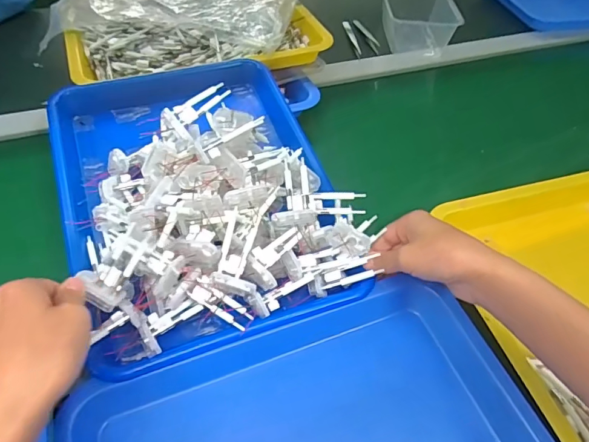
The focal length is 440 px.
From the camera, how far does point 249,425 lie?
370 mm

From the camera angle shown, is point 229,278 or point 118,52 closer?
point 229,278

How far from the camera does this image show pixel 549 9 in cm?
98.1

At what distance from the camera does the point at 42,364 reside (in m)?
0.23

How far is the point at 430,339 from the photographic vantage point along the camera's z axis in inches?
15.58

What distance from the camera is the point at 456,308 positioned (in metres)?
0.38

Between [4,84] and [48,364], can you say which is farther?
[4,84]

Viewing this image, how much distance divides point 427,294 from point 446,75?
851 millimetres

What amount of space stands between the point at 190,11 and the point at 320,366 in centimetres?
46.4

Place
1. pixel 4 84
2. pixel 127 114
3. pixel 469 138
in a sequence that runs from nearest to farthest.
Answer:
pixel 127 114 < pixel 4 84 < pixel 469 138

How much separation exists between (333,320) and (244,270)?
10.2 centimetres

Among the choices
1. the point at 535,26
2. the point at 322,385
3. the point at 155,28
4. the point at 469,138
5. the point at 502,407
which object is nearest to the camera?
the point at 502,407

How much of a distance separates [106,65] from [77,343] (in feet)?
1.33

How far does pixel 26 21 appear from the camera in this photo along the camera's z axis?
0.73 metres

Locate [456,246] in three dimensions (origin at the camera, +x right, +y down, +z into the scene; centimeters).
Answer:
(11.7, 1.9, 31.8)

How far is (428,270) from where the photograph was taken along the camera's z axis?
13.04 inches

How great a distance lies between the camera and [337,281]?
0.39 metres

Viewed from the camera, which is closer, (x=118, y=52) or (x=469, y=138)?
(x=118, y=52)

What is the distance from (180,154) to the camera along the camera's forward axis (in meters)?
0.39

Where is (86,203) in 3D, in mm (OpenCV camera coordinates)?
(-200, -17, 423)

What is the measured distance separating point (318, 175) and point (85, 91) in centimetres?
28.3

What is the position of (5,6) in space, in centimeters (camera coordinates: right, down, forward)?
(-45.2, -33.5, 68.7)

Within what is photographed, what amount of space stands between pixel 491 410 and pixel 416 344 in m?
0.08
